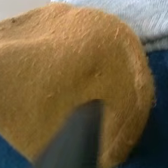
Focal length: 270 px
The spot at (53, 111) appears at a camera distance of 12 centimetres.
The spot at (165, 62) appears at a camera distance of 11 centimetres.
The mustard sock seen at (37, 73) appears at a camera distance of 12 centimetres.
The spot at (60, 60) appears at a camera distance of 12 centimetres.
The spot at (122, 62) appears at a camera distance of 11 centimetres.
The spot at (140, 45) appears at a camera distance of 11 centimetres.
